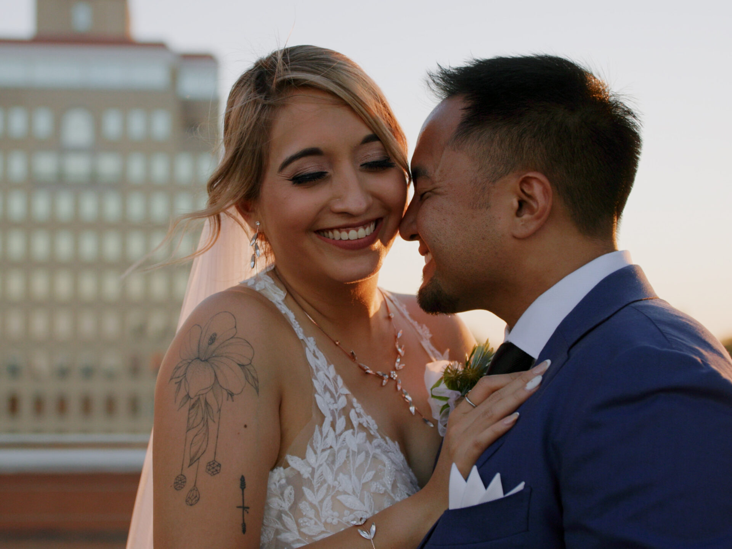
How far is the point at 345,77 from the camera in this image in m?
2.52

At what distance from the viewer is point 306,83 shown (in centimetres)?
250

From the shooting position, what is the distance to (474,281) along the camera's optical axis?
223 centimetres

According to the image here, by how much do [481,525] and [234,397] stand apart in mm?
781

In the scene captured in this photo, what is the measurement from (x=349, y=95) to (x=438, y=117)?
34 cm

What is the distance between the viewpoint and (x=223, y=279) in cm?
318

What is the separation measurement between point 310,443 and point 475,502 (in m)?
0.76

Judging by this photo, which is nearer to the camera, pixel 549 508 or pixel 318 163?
pixel 549 508

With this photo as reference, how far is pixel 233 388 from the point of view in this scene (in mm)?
2145

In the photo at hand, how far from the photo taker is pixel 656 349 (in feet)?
5.31

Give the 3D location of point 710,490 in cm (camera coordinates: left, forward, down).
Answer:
(-64, 146, 40)

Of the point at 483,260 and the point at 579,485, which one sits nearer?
the point at 579,485

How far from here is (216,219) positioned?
9.60ft

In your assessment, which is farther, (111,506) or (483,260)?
(111,506)

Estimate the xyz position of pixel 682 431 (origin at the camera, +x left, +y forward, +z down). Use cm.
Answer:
(-60, 149, 30)

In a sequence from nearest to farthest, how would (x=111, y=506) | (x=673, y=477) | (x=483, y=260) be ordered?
1. (x=673, y=477)
2. (x=483, y=260)
3. (x=111, y=506)

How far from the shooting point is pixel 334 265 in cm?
258

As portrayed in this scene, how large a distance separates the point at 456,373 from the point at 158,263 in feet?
4.19

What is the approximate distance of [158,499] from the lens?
211 cm

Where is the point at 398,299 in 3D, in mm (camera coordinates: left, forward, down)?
(-146, 3419, 110)

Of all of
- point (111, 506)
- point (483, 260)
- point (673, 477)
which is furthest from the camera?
point (111, 506)

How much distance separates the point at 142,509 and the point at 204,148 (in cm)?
144

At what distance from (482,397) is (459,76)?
3.15 feet
